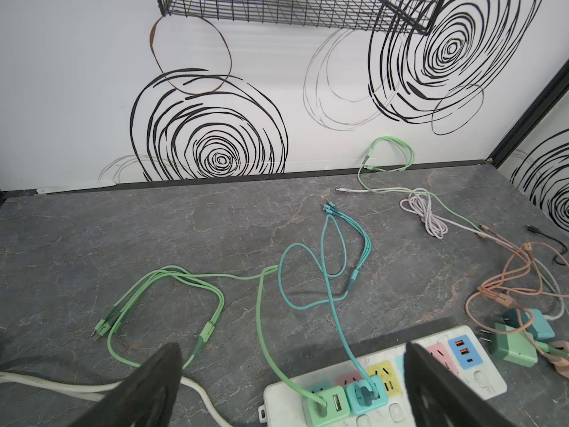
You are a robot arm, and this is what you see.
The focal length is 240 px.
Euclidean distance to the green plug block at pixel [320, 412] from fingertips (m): 0.185
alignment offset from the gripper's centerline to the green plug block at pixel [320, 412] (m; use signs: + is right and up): (0.028, -0.171)
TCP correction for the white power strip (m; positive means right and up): (0.238, -0.216)
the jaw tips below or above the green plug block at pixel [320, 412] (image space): above
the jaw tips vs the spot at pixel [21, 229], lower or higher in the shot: lower
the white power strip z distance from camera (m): 0.313
